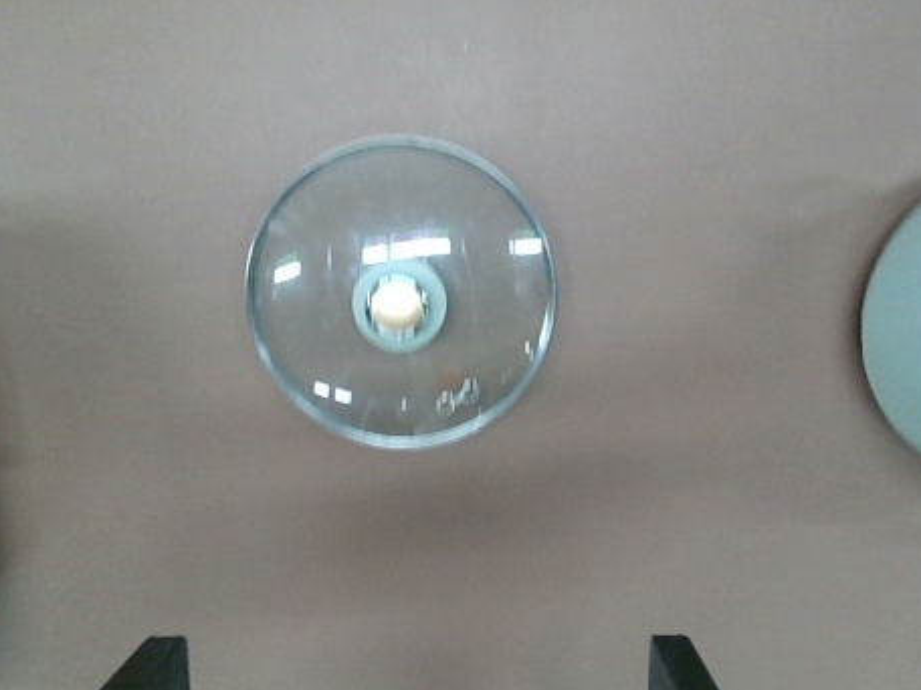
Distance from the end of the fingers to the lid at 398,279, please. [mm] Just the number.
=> 427
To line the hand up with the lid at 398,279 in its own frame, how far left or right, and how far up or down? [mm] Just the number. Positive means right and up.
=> (-43, 85)
